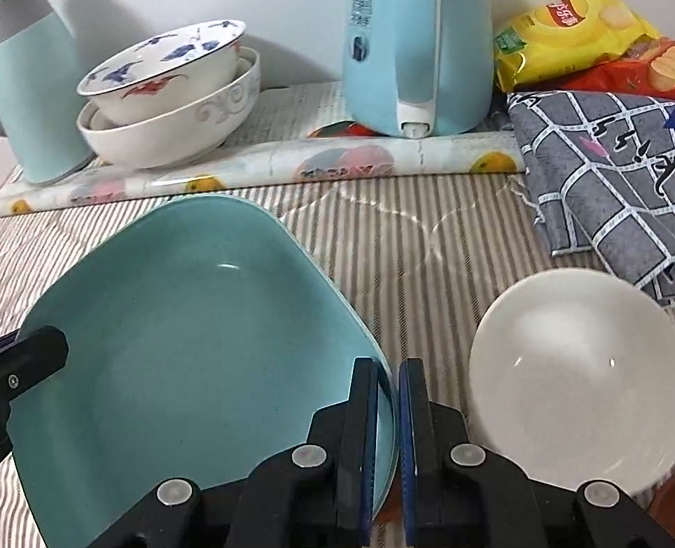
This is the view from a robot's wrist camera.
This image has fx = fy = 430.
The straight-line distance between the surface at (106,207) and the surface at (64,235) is 54 mm.
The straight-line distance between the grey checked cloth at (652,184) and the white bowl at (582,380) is 172 mm.
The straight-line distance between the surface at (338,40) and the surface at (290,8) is 69 mm.
